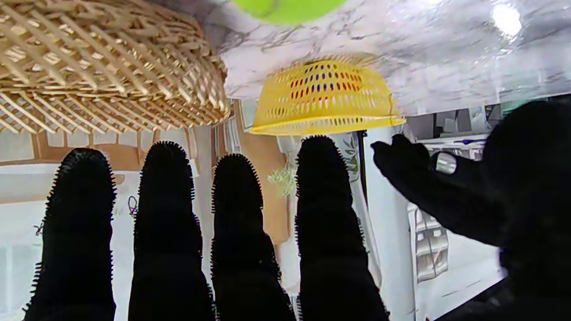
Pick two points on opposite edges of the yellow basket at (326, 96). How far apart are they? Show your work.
Actual size ~ 15.4 cm
Edge pixels: (259, 101), (390, 92)
Size in pixels = sqrt((390 - 259)**2 + (101 - 92)**2) = 131 px
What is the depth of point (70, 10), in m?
0.189
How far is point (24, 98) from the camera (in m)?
0.345
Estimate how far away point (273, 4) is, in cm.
13.0
